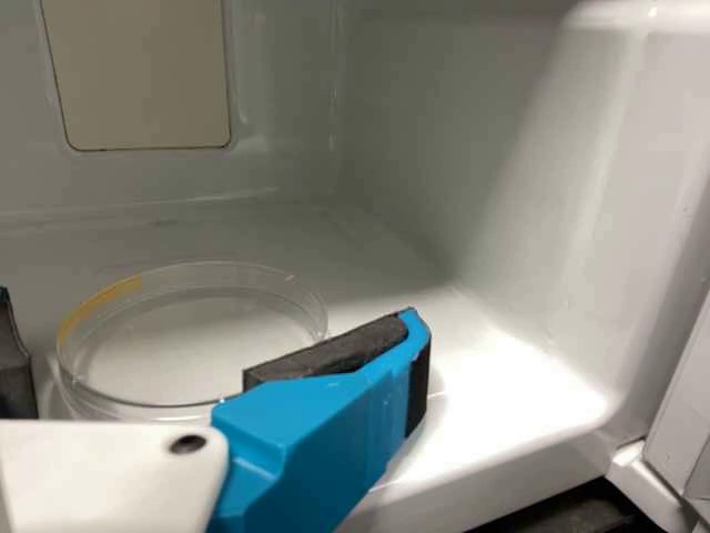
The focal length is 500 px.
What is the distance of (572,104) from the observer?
17.8 cm

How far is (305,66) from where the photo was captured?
0.369m

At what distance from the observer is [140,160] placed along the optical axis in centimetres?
35.3

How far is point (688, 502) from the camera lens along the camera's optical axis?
0.547 feet

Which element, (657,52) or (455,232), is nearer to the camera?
(657,52)

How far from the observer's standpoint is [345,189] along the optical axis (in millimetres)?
399

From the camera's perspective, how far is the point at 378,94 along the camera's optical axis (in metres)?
0.330

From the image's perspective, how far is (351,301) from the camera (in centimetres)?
25.1

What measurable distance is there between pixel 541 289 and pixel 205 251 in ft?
0.633

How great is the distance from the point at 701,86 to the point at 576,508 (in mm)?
157

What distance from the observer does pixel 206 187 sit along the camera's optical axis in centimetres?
37.8

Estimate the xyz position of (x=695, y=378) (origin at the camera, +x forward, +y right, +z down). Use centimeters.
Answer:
(15.9, 10.9, 3.7)

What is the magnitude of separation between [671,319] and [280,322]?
0.148 metres

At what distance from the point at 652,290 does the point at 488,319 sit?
0.086 metres

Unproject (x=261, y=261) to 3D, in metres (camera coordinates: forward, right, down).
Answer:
(0.293, -0.053, -0.001)

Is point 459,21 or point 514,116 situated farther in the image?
point 459,21

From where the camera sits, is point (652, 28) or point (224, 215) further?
point (224, 215)

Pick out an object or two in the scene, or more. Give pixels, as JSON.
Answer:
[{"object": "clear petri dish", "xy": [190, 322]}]
